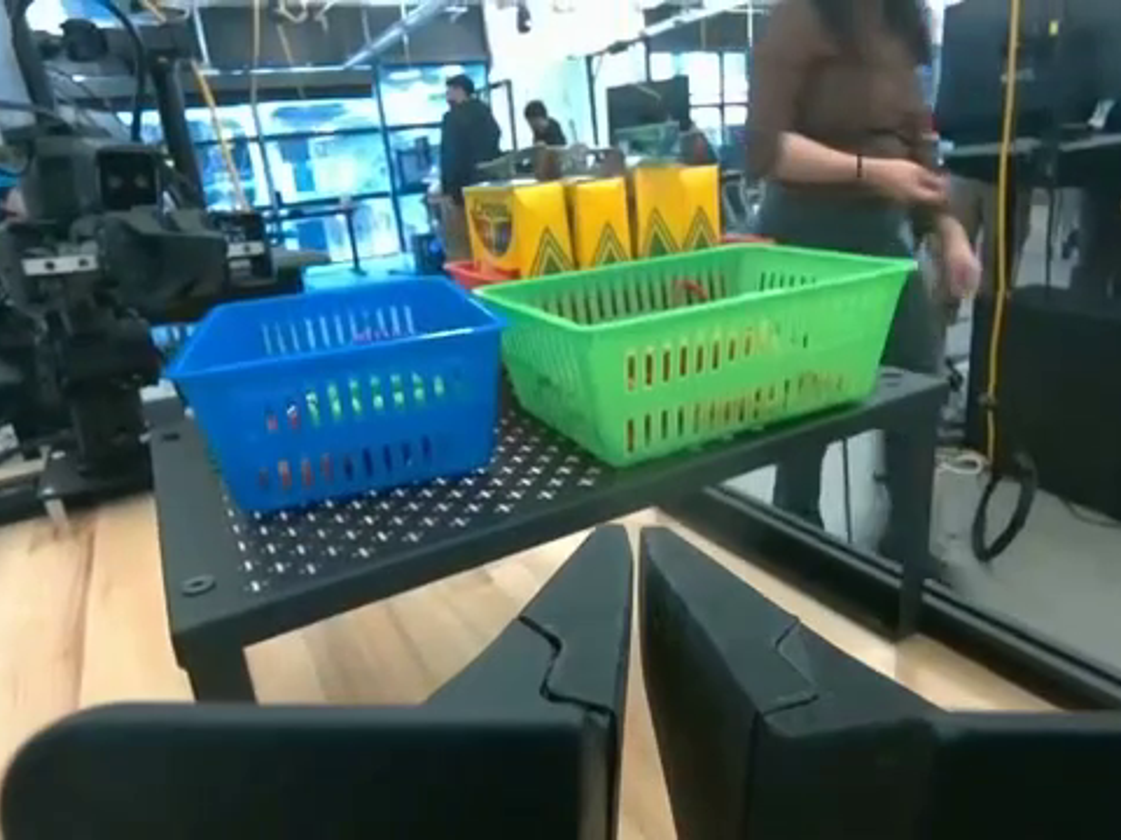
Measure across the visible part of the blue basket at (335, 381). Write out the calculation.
Actual span ≈ 10.0 cm
Opposite edges: (194, 416), (498, 365)
Span in the image = √((498 - 194)² + (416 - 365)²) = 308 px
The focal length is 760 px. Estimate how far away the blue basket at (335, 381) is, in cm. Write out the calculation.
Depth = focal length × actual span / span in the image = 760 × 10.0 / 308 = 24.7 cm
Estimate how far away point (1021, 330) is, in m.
2.15
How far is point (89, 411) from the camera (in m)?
0.65
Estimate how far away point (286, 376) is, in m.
0.24
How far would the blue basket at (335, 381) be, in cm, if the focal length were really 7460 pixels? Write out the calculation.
Depth = focal length × actual span / span in the image = 7460 × 10.0 / 308 = 242.2 cm
